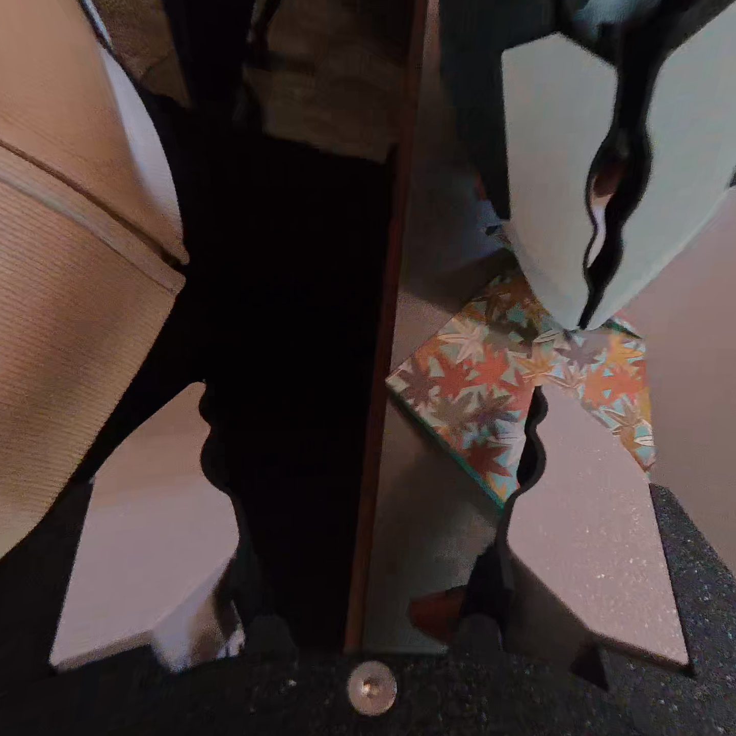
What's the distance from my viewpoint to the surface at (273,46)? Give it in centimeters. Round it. 99 centimeters.
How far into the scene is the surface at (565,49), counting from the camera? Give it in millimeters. 100 millimeters.
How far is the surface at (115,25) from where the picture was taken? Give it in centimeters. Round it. 97 centimeters.
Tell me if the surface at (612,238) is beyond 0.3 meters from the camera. Nope.
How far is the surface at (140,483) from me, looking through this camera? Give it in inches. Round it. 3 inches.
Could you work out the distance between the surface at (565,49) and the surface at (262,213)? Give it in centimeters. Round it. 13 centimeters.
